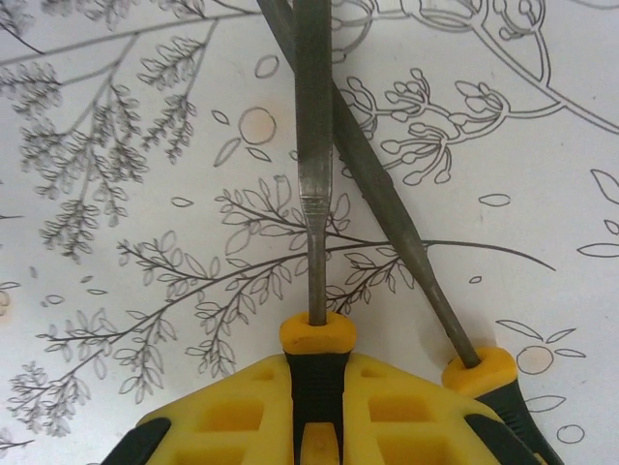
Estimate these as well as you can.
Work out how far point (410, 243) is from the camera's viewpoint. 9.0 centimeters from the camera.
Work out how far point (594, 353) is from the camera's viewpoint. 9.0 centimeters from the camera.
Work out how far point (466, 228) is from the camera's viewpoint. 8.9 centimeters from the camera.
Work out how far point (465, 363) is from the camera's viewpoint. 8.9 centimeters from the camera.
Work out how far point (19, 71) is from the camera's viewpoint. 9.6 centimeters from the camera.
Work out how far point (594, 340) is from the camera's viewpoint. 9.0 centimeters from the camera.
